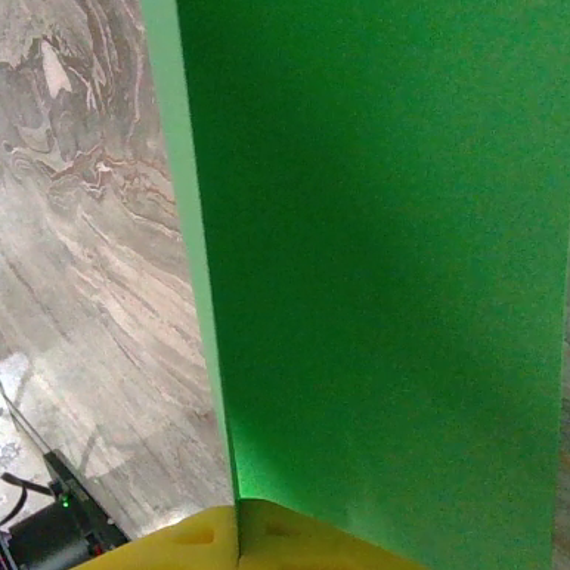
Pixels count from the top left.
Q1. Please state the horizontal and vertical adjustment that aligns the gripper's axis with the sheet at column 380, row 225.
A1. Right 0.021 m, up 0.047 m

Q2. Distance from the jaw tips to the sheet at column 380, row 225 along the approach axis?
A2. 0.015 m

